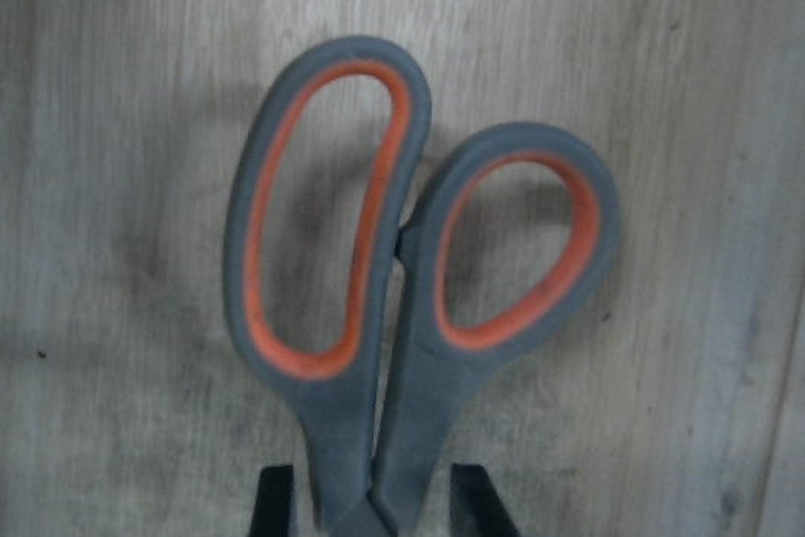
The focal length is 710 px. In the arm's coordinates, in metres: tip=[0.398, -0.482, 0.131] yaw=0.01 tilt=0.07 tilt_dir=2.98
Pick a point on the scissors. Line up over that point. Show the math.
Scissors: pixel (368, 491)
Spot straight below the gripper: (371, 499)
Error right in the picture ≈ 0.000 m
Error up in the picture ≈ 0.002 m
Picture right, in the arm's axes = (cos(yaw), sin(yaw)) = (cos(0.01), sin(0.01)) = (1.000, 0.010)
Picture up, in the arm's axes = (-sin(yaw), cos(yaw)) = (-0.010, 1.000)
Move = error right × picture right + error up × picture up = 0.000 × (1.000, 0.010) + 0.002 × (-0.010, 1.000) = (0.000, 0.002) m
Target = tip + move = (0.398, -0.482) + (0.000, 0.002) = (0.398, -0.480) m
Length of the move = √(0.000² + 0.002²) = 0.002 m
Lined up already (within 0.02 m)? 0.002 < 0.02, so yes
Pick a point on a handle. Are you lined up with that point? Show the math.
Handle: pixel (331, 386)
Spot straight below the gripper: (371, 499)
Error right in the picture ≈ -0.008 m
Error up in the picture ≈ 0.031 m
Picture right, in the arm's axes = (cos(yaw), sin(yaw)) = (cos(0.01), sin(0.01)) = (1.000, 0.010)
Picture up, in the arm's axes = (-sin(yaw), cos(yaw)) = (-0.010, 1.000)
Move = error right × picture right + error up × picture up = -0.008 × (1.000, 0.010) + 0.031 × (-0.010, 1.000) = (-0.008, 0.031) m
Target = tip + move = (0.398, -0.482) + (-0.008, 0.031) = (0.390, -0.451) m
Length of the move = √((-0.008)² + 0.031²) = 0.032 m
Lined up (within 0.02 m)? 0.032 ≥ 0.02, so no
